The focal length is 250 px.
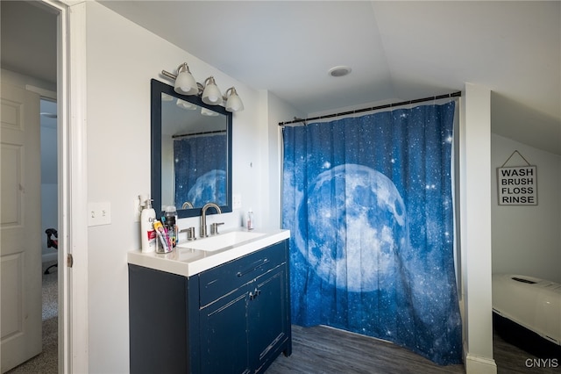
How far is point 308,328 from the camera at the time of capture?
7.55 ft

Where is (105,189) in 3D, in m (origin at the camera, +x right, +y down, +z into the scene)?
(-0.91, 0.01, 1.28)

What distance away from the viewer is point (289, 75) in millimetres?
2055

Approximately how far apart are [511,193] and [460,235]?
1253 mm

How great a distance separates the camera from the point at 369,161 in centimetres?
210

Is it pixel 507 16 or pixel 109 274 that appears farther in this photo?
pixel 109 274

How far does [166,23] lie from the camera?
142 centimetres

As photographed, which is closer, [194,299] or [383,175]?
[194,299]

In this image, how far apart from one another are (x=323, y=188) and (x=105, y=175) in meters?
1.66

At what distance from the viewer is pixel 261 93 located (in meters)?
2.42

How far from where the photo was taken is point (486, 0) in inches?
38.9

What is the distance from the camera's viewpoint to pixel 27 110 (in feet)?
6.05

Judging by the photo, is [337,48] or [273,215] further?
[273,215]

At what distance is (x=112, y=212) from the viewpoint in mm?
1300

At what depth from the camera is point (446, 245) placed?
1800 mm

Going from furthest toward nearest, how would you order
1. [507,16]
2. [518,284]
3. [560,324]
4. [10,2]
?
[518,284], [560,324], [10,2], [507,16]

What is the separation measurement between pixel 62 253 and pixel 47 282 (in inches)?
129

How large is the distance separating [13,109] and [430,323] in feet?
11.3

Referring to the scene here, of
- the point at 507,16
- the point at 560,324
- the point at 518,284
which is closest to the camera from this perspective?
the point at 507,16

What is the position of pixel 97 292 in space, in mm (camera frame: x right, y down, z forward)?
(-918, 531, 1235)

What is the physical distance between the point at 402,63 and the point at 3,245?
10.1 feet

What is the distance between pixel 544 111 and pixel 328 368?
2331 millimetres

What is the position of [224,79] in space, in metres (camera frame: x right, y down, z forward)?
(-0.46, -0.90, 2.05)
